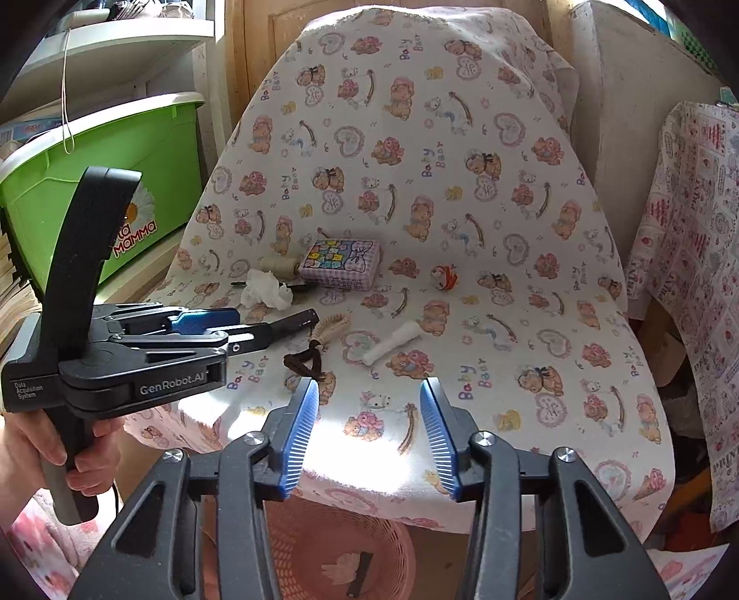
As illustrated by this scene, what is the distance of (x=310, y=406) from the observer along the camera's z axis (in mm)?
107

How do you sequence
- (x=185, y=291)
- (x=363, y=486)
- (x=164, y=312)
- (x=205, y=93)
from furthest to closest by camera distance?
(x=205, y=93) → (x=185, y=291) → (x=164, y=312) → (x=363, y=486)

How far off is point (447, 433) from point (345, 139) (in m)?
0.29

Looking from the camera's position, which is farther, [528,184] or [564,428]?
[528,184]

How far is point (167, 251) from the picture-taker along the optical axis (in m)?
0.38

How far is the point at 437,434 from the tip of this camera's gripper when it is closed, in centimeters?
4.5

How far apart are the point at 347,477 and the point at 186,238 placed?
1.178 ft

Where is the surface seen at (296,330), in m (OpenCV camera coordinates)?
(-0.061, 0.017, 0.233)

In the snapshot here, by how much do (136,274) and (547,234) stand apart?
0.57 meters

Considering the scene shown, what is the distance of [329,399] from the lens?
0.595 feet

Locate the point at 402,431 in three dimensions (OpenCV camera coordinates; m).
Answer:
(0.020, 0.072, 0.158)

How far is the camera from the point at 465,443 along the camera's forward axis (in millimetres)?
77

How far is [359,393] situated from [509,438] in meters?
0.10

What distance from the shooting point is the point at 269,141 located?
0.28 meters

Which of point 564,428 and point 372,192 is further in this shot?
point 372,192

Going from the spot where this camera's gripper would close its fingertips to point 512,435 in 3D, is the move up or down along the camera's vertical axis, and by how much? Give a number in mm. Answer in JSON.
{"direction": "down", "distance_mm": 40}

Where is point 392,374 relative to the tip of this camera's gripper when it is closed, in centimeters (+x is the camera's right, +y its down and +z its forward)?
(1.5, 0.8, 6.6)

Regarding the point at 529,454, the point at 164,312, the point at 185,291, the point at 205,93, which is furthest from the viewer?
the point at 205,93

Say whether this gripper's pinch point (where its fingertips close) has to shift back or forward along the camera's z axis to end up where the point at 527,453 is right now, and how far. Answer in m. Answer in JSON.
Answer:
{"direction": "back", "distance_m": 0.057}

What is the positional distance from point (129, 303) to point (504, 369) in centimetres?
49.6

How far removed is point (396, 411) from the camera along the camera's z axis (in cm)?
17.0

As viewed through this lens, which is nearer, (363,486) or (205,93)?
(363,486)

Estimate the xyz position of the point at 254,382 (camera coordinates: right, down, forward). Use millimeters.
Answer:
(-86, 53, 194)

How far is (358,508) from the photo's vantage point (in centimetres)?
14.5

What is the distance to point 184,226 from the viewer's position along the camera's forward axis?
0.47 metres

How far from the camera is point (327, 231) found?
1.031 ft

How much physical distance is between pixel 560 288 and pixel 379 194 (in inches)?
8.93
